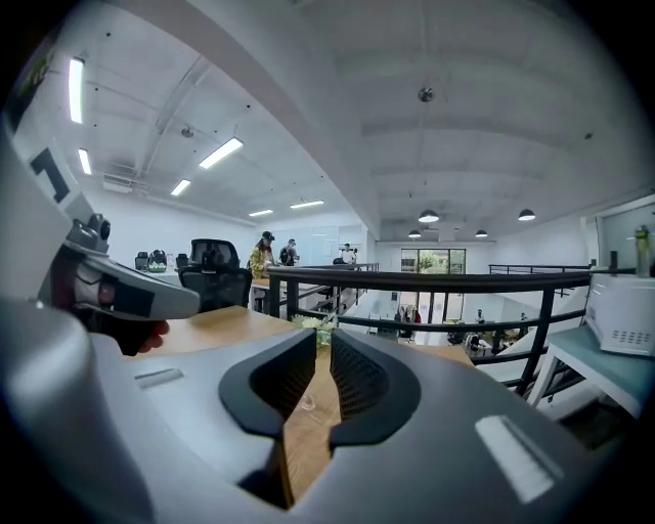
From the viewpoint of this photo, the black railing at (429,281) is 0.591 metres away.
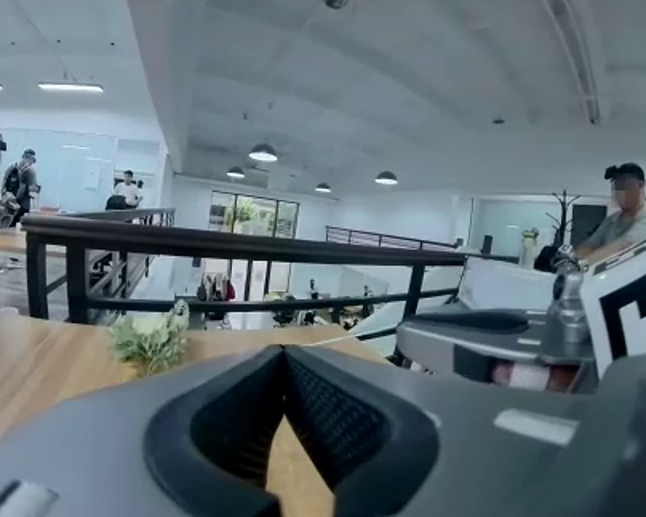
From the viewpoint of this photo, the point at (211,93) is 4.057 metres away.
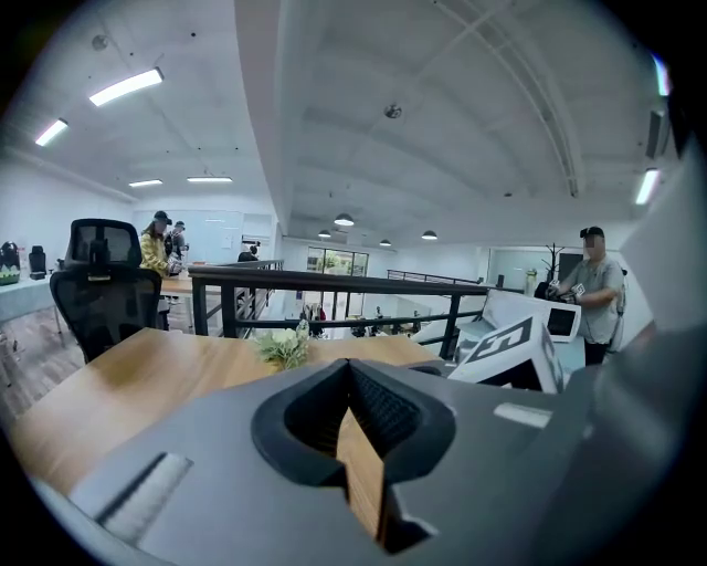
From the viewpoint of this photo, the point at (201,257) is 3.743 metres away.
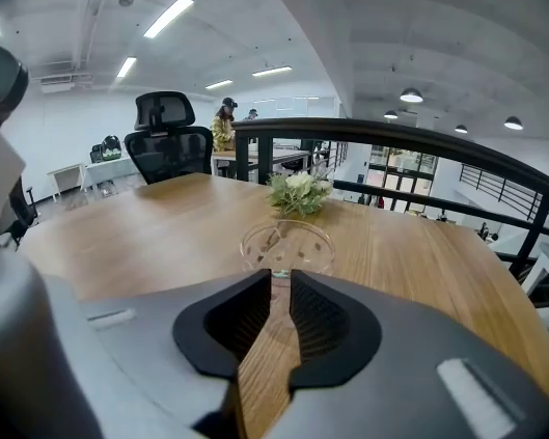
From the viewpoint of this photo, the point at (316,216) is 0.379 metres away.
